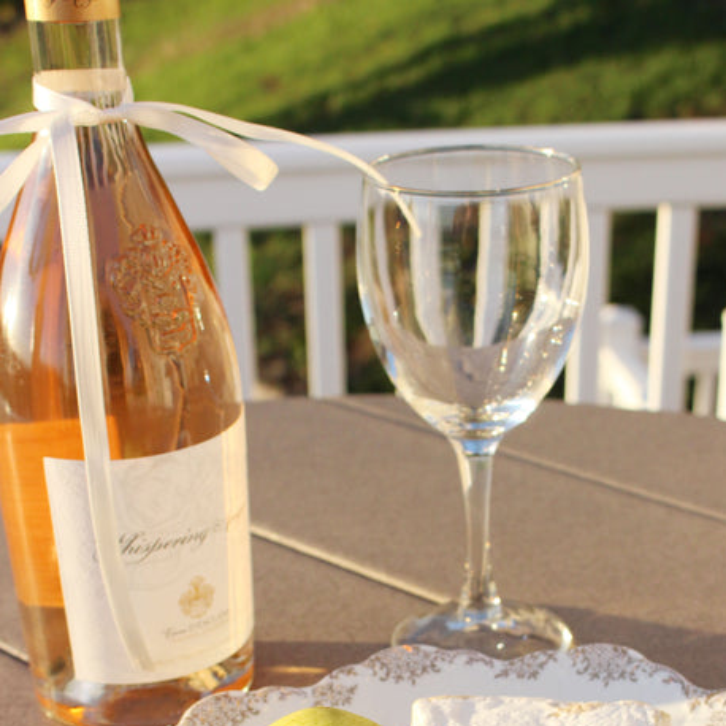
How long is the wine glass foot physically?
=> 6.7 cm.
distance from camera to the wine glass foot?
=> 78.5 cm.
